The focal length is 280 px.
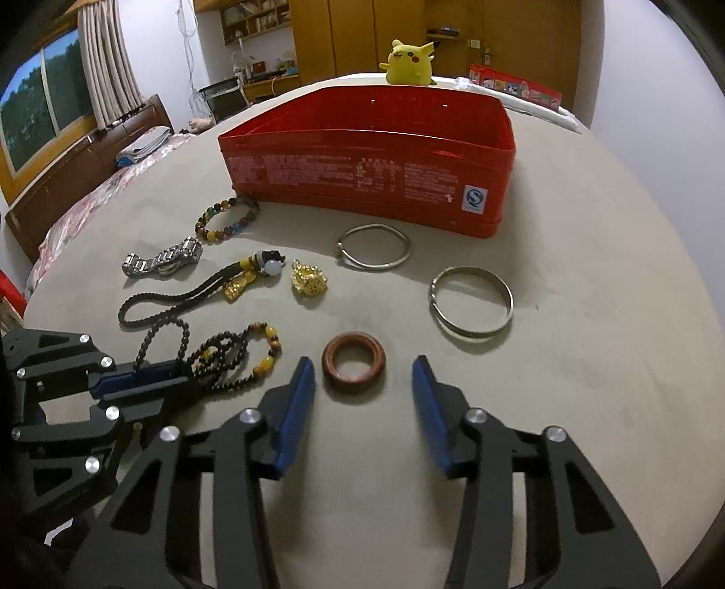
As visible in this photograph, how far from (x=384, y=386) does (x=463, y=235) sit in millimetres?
122

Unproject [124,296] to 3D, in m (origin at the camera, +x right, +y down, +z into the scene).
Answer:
(-0.204, -0.001, 0.173)

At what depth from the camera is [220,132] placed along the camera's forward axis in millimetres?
466

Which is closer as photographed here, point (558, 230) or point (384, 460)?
point (384, 460)

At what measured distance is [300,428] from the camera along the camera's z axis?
0.087 metres

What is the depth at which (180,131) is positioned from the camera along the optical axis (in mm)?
1979

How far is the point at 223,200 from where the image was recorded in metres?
0.248

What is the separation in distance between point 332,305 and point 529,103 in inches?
28.37

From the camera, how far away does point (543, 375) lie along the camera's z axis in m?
0.116

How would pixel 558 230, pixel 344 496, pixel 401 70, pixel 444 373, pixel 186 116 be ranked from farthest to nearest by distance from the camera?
pixel 186 116, pixel 401 70, pixel 558 230, pixel 444 373, pixel 344 496

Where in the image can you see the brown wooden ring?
(353, 368)

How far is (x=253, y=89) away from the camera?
1.996 metres

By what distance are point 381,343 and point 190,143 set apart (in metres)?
0.633

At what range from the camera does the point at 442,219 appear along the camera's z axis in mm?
185

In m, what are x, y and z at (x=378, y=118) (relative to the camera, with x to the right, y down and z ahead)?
(0.021, -0.253, 0.335)

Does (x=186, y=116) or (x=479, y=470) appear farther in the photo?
(x=186, y=116)

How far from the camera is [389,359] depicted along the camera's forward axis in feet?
0.426

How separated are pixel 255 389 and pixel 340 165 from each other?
0.154 meters
